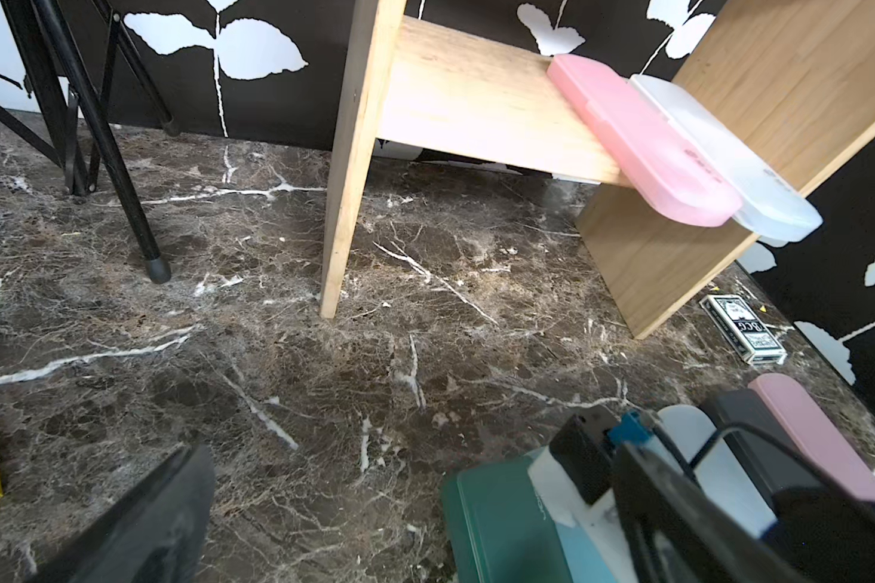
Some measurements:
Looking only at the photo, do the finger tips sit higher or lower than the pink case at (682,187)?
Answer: Lower
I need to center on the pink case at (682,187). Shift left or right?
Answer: right
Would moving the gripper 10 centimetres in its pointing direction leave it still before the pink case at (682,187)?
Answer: Yes
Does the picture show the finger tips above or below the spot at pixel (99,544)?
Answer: Above
